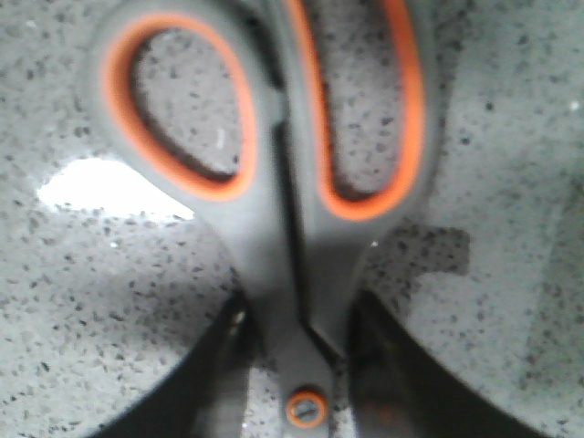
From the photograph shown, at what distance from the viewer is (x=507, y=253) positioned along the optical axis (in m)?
0.122

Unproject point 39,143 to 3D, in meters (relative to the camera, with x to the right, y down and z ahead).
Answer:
(-0.063, -0.016, 0.112)

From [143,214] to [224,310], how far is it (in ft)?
0.110

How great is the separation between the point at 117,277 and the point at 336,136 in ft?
0.226

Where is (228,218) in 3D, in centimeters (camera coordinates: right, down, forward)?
(-1.6, 0.2, 10.7)

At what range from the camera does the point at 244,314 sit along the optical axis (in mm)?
114

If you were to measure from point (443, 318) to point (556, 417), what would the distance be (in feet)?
0.161

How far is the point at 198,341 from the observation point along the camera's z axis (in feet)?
0.300

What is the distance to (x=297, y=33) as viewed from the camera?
9.8 centimetres

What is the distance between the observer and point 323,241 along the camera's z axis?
10.9 cm

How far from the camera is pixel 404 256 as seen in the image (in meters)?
0.121

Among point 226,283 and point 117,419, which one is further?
point 226,283

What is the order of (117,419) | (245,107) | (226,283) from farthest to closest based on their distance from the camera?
(226,283), (245,107), (117,419)

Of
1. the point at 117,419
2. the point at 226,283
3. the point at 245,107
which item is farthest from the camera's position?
the point at 226,283

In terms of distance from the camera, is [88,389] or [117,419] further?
[88,389]

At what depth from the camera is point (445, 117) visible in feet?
0.370

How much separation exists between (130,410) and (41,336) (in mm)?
69

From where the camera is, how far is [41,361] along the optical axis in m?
0.125

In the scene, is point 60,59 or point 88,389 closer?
point 60,59

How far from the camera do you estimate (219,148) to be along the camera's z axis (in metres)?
0.112

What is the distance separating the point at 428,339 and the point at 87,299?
95 mm

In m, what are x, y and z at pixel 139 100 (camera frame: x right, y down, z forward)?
(-0.037, -0.026, 0.107)

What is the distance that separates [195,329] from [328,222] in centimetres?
5.0
